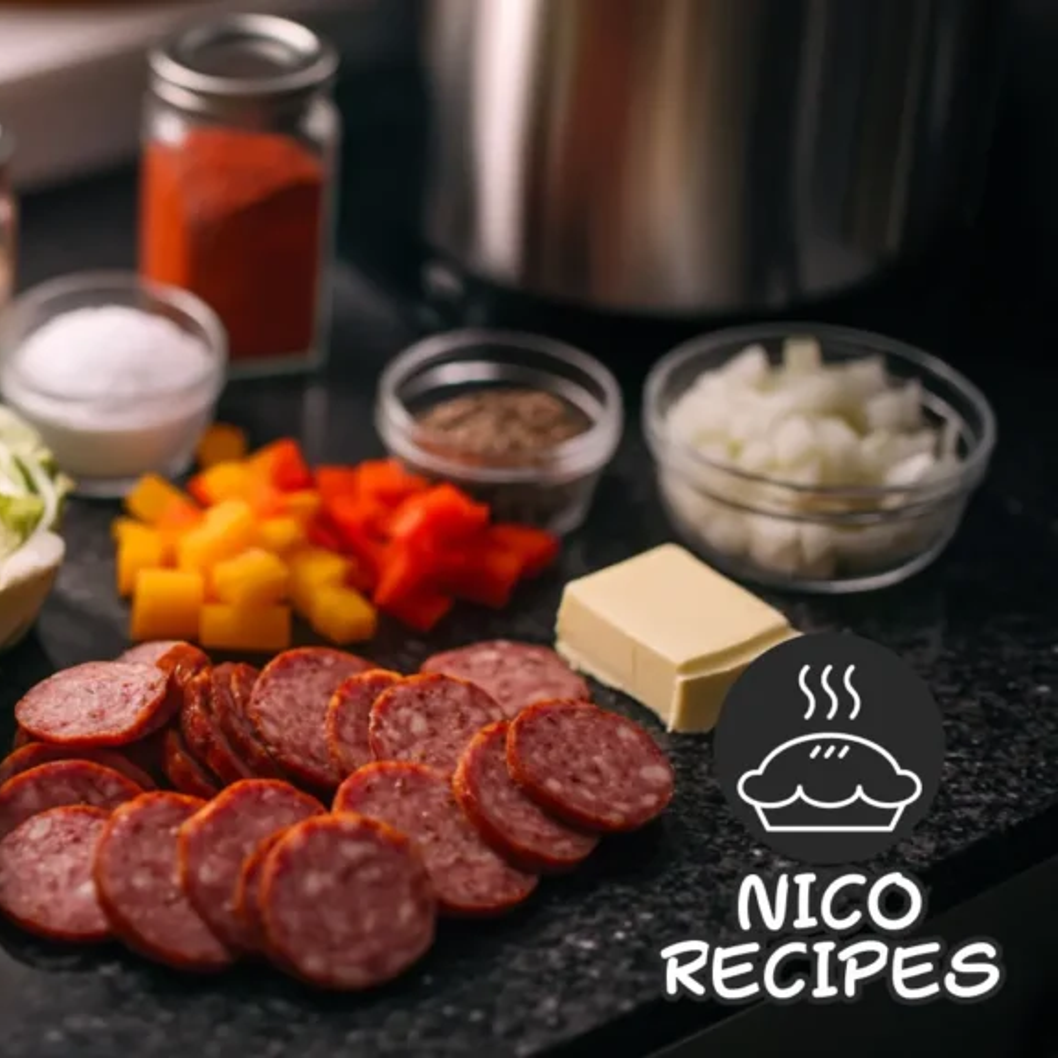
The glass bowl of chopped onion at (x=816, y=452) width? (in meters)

about 0.11 m

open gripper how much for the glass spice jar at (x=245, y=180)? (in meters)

about 0.07 m

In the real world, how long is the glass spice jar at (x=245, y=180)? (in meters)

about 0.13 m

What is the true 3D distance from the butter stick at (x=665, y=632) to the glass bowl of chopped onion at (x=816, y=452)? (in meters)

about 0.09 m

